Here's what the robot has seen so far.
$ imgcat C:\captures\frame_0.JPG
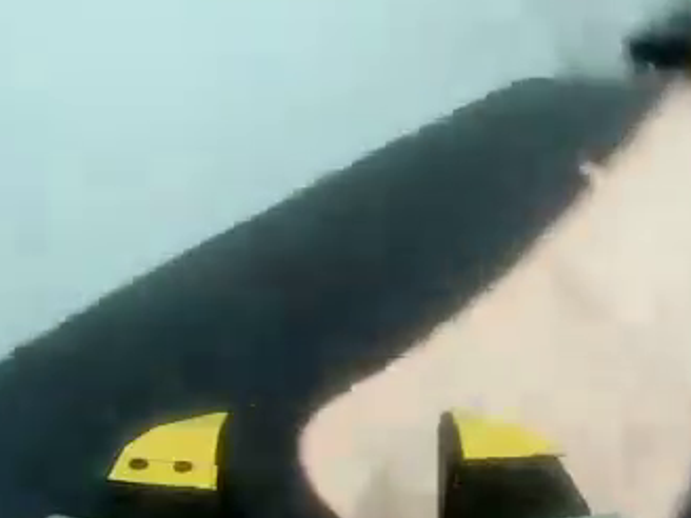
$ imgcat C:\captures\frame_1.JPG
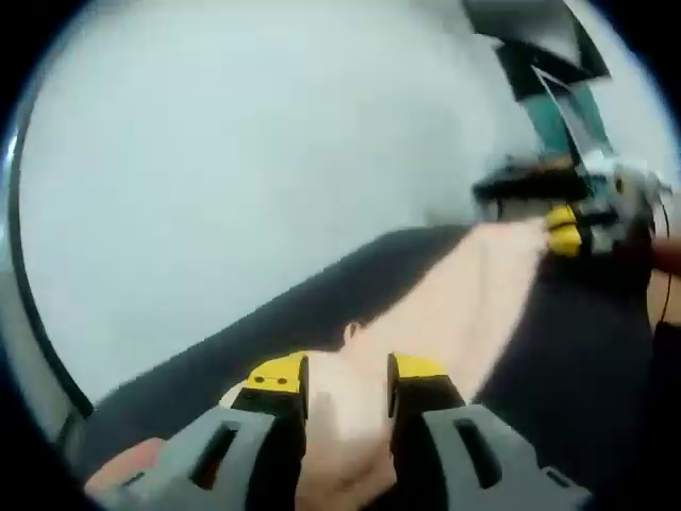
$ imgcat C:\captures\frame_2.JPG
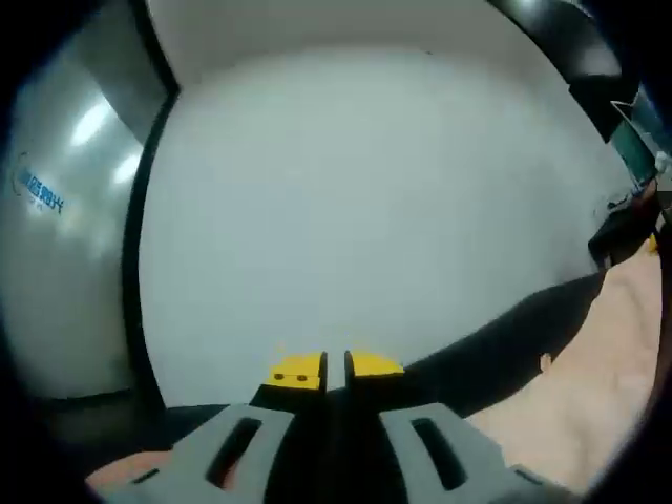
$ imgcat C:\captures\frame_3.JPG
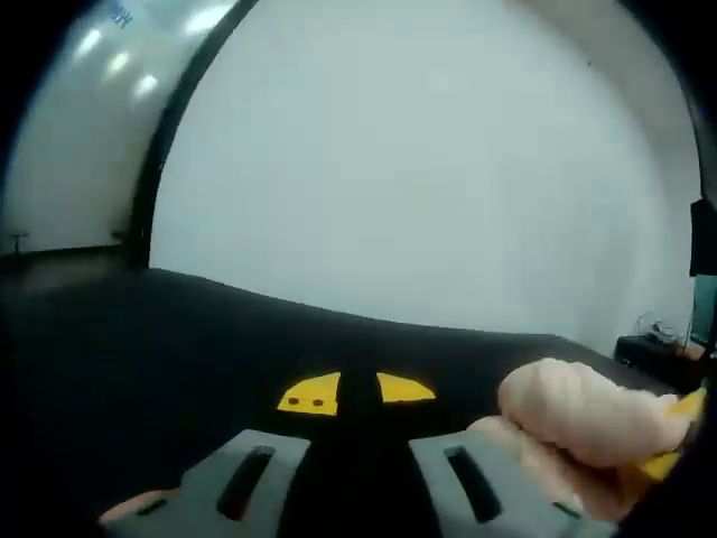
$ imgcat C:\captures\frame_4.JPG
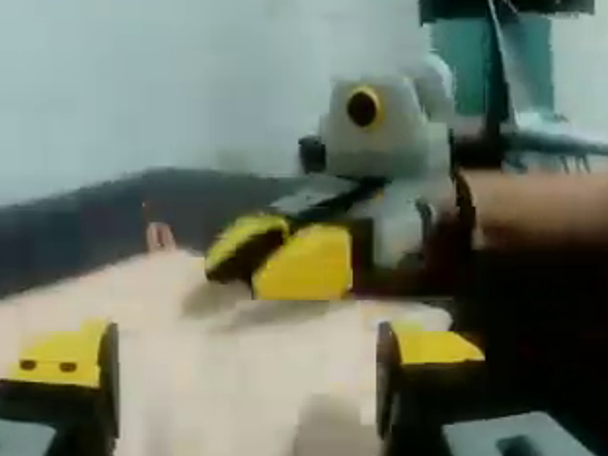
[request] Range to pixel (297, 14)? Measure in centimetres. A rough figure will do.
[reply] Roughly 115 centimeters.
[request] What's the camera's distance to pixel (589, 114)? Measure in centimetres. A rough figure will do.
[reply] 137 centimeters or so.
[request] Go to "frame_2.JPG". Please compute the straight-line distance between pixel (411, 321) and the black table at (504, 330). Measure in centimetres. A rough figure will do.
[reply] roughly 24 centimeters
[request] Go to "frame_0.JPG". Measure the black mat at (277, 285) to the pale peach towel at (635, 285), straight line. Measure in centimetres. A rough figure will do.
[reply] Estimated: 28 centimeters.
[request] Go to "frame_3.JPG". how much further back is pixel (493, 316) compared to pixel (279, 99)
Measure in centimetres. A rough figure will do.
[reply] Around 11 centimeters, I think.
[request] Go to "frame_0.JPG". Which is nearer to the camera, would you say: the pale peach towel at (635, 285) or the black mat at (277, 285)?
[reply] The pale peach towel, by the look of it.
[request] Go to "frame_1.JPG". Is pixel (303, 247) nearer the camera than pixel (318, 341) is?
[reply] no
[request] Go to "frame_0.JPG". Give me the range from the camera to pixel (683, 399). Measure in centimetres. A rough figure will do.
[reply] 16 centimeters or so.
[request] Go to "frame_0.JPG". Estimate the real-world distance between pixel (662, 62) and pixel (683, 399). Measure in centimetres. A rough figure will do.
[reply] It's about 135 centimeters.
